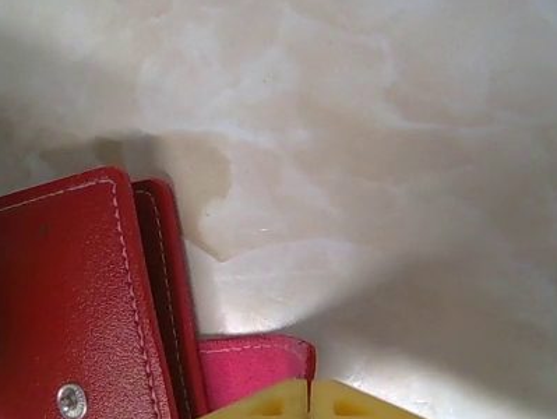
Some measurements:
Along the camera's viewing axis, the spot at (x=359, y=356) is 121 mm out.
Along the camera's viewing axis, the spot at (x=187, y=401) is 131 mm out.
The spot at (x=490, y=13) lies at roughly 104 mm from the camera.
